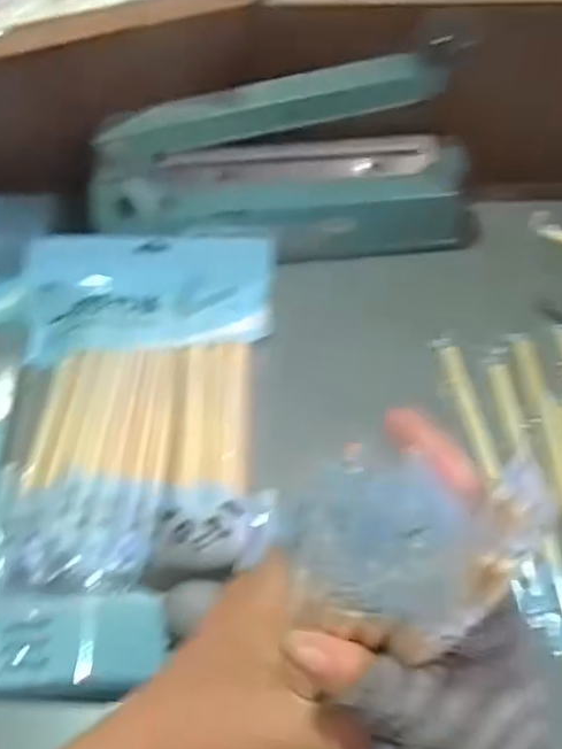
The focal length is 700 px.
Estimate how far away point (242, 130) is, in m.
0.515
